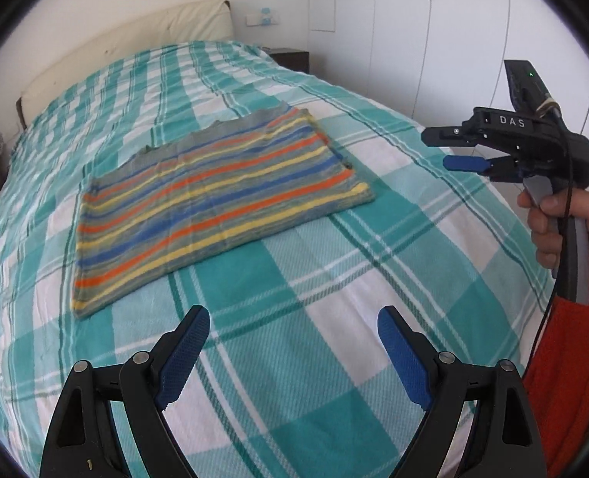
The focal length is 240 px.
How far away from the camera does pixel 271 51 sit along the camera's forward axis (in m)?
1.237

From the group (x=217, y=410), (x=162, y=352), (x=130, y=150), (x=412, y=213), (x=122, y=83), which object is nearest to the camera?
(x=162, y=352)

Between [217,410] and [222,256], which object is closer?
[217,410]

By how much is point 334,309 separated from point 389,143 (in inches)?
11.03

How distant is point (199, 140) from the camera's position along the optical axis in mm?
344

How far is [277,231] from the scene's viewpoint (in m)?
0.233

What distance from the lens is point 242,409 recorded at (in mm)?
134

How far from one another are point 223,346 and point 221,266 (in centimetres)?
7.5

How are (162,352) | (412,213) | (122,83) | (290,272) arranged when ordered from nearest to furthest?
(162,352) → (290,272) → (412,213) → (122,83)

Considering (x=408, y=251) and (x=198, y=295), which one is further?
(x=408, y=251)

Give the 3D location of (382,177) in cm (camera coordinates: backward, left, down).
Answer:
(-28.6, -11.4, -8.0)

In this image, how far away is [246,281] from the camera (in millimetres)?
201

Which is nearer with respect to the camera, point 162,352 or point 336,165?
point 162,352

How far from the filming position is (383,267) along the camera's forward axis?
0.206 m

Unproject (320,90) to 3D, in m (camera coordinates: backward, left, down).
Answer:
(-0.475, -0.062, -0.347)

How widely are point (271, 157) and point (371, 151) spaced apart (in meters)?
0.146

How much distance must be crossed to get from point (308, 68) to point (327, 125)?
1.423 meters

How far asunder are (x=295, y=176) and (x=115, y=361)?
0.276 metres

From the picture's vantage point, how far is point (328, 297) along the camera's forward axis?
0.191 m

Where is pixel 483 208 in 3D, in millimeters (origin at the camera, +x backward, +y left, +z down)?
(-252, -263, -43)

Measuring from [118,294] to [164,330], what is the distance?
71 millimetres

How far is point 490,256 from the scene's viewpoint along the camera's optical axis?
0.682 feet

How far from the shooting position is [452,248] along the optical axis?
21.6cm
